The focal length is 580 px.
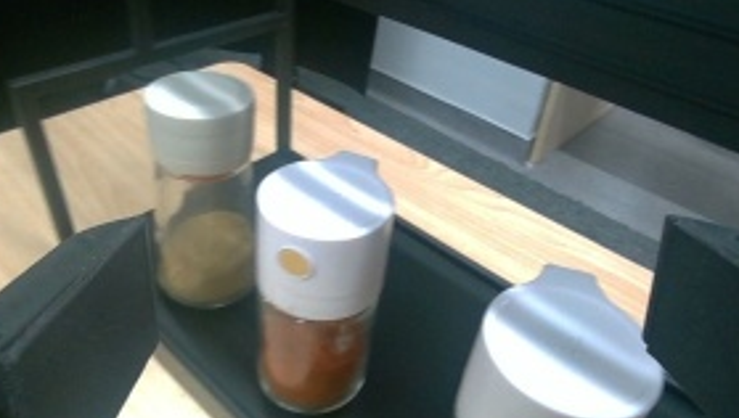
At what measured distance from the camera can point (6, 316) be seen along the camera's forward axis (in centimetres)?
6.3

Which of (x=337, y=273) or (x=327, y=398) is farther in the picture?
(x=327, y=398)

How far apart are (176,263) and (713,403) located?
0.982 ft

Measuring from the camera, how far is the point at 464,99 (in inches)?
71.32

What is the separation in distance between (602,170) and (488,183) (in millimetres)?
401

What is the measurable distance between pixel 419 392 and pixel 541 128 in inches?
59.18

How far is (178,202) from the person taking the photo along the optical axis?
312 mm

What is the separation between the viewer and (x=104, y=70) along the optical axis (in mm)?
331

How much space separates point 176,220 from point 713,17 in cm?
27.1

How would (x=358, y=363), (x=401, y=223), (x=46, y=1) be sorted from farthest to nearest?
1. (x=46, y=1)
2. (x=401, y=223)
3. (x=358, y=363)

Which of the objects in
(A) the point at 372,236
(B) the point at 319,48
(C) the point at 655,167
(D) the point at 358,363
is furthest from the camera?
(C) the point at 655,167

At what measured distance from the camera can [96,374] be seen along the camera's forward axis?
0.249ft

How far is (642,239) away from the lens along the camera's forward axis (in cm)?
155.9

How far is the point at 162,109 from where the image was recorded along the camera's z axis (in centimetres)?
27.4

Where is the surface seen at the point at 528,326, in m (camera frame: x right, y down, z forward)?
(0.052, 0.039, 0.192)

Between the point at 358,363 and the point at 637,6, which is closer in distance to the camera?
the point at 637,6

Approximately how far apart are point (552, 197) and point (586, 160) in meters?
0.276

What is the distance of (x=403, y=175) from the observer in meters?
0.516

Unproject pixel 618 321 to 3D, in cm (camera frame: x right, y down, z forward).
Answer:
(8.3, 3.8, 19.6)

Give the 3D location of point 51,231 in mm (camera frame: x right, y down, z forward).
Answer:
(-232, 16, 412)

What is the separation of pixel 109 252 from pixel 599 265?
0.413 meters

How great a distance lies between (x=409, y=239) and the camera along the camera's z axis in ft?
1.401

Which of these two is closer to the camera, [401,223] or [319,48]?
[401,223]
